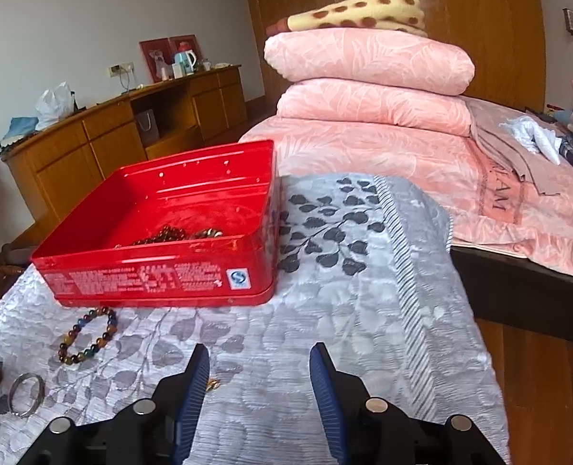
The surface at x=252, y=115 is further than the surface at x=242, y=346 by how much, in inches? 118.0in
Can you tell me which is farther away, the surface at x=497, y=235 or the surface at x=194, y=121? the surface at x=194, y=121
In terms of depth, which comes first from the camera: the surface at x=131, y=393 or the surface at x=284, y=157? the surface at x=131, y=393
